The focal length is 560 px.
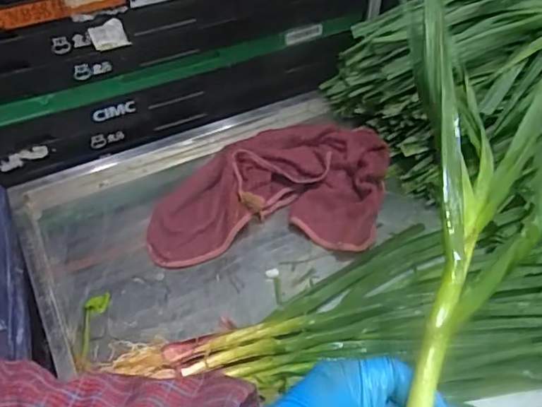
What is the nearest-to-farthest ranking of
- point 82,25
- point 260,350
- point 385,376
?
1. point 385,376
2. point 260,350
3. point 82,25

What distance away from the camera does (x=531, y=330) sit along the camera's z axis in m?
0.60

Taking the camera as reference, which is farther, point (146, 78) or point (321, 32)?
point (321, 32)

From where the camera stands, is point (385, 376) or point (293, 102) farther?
point (293, 102)

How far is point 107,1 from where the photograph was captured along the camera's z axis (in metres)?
0.64

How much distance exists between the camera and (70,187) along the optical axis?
74.8 cm

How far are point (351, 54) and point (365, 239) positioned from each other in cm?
30.0

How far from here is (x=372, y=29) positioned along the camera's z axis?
81.6cm

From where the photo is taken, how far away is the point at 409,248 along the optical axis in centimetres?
69.4

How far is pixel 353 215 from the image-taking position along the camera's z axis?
0.72m

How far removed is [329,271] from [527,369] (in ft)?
0.77

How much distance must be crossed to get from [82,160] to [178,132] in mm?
136

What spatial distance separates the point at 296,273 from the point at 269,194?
0.394ft

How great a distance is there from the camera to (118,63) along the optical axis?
2.301 ft

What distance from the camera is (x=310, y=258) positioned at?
680mm

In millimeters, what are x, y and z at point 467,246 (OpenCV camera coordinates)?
(124, 27, 356)

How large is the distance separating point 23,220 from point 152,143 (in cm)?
19.4

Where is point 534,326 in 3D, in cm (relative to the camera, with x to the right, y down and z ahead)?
(27.9, 13.0, 59.7)

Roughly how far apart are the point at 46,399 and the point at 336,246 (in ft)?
1.40

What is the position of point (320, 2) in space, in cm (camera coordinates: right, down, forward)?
(6.8, -27.8, 78.1)

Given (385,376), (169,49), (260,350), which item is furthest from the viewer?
(169,49)

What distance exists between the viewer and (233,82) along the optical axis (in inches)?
31.46
